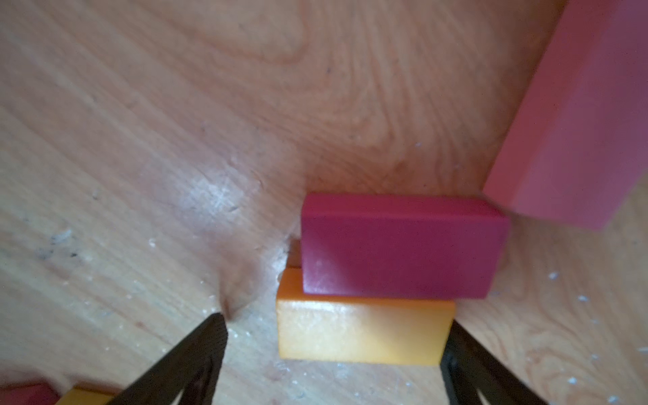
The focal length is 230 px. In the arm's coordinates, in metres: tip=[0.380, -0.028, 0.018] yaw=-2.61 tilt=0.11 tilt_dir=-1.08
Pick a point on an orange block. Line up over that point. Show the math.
Orange block: at (361, 333)
Where the gripper would land: (327, 325)
Offset right in the picture ≈ 0.013 m
Offset up in the picture ≈ 0.010 m, after correcting for the viewing angle (in raw pixels, the point is below the landing spot)
Picture right, in the arm's axes = (cos(yaw), sin(yaw)) = (cos(-2.61), sin(-2.61)) = (-0.862, -0.507)
Picture up, in the arm's axes = (-sin(yaw), cos(yaw)) = (0.507, -0.862)
Move = offset right × picture right + offset up × picture up = 0.013 × (-0.862, -0.507) + 0.010 × (0.507, -0.862) = (-0.006, -0.015) m
Target = tip + move = (0.380, -0.028) + (-0.006, -0.015) = (0.374, -0.043) m
Distance to move = √((-0.006)² + (-0.015)²) = 0.016 m
Already lined up (within 0.02 m)? 0.016 < 0.02, so yes
